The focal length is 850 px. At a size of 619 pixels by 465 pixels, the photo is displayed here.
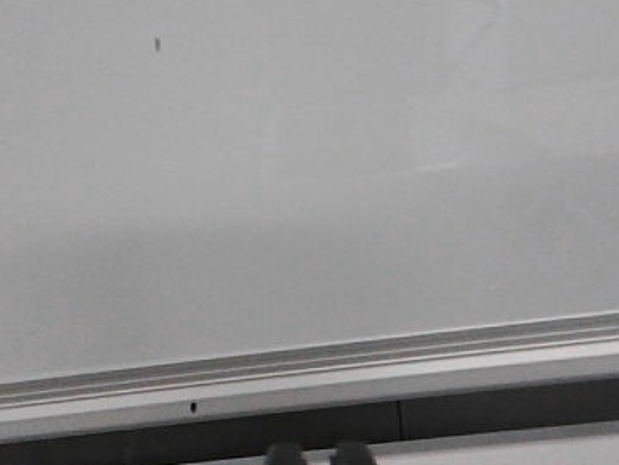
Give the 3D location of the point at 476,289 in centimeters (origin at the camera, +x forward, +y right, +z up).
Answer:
(24.2, 4.8, -1.6)

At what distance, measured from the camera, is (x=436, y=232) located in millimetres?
234

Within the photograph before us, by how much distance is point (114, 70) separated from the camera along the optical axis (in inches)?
8.76

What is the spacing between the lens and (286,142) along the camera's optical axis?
0.226 meters

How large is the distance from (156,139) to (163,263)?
3.6 centimetres

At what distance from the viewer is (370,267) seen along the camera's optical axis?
0.240 meters

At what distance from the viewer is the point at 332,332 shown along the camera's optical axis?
0.251 m

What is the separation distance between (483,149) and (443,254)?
3.2 cm

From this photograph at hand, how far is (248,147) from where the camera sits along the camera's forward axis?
22.7 centimetres

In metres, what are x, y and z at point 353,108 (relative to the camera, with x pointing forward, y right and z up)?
(0.222, 0.011, 0.032)

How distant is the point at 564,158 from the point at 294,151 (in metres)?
0.071

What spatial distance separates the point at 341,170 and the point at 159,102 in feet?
0.166

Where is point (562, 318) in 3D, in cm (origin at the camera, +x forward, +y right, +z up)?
(24.7, 7.4, -2.5)

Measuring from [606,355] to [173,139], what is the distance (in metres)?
0.135

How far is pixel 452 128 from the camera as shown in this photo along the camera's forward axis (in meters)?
0.223

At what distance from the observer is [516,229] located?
232 mm

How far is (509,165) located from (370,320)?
6.0cm

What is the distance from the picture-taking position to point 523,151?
0.224 meters
